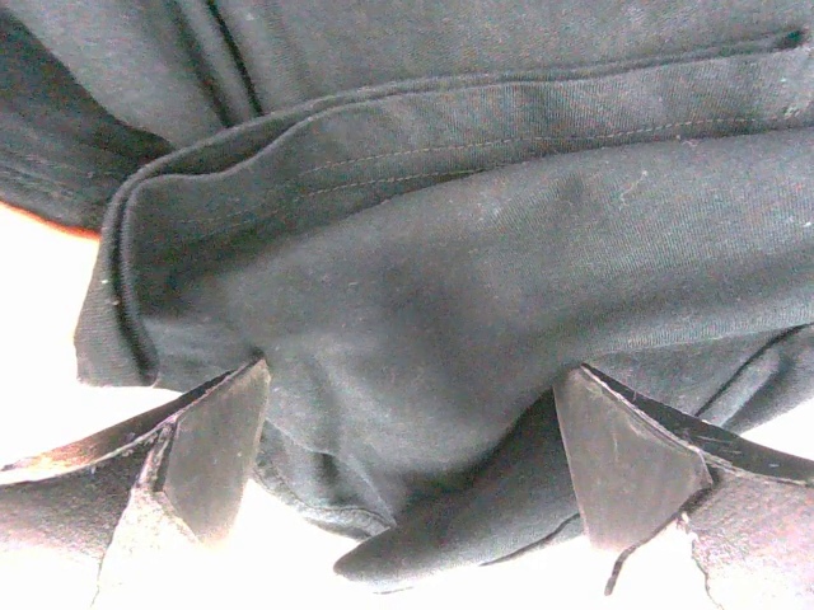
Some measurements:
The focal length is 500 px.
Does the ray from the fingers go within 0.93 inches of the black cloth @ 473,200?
No.
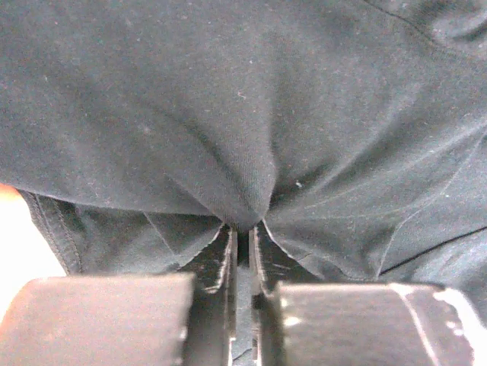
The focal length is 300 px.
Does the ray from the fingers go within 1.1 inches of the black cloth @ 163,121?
No.
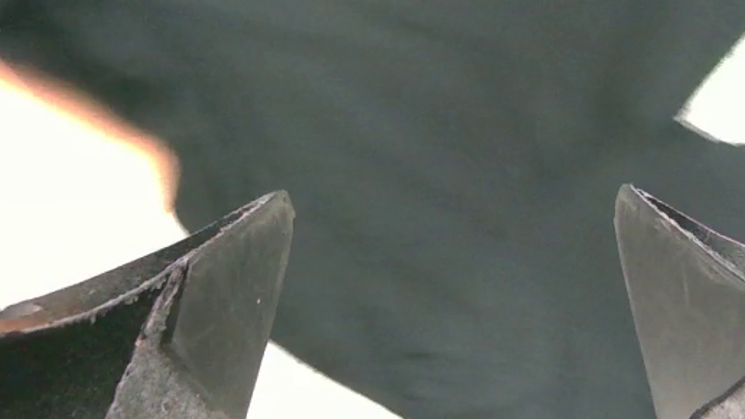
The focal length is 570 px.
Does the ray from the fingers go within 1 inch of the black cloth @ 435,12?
No.
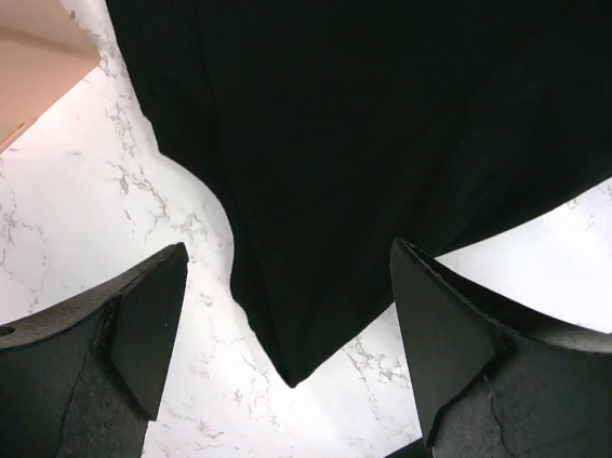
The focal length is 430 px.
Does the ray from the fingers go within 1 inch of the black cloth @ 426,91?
No.
